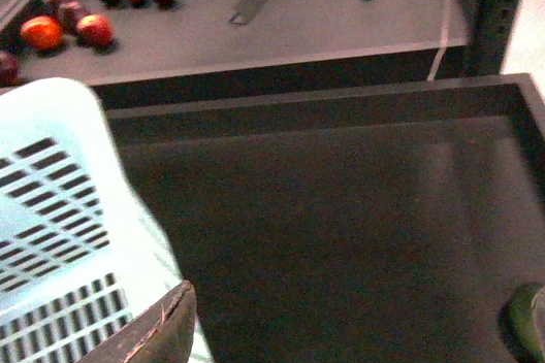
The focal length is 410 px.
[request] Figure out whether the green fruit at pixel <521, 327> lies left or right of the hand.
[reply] right
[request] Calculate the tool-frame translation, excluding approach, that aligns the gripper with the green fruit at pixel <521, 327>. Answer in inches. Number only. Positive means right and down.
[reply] [8.3, 11.1]
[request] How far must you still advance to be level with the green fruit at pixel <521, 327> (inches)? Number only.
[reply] 10.2
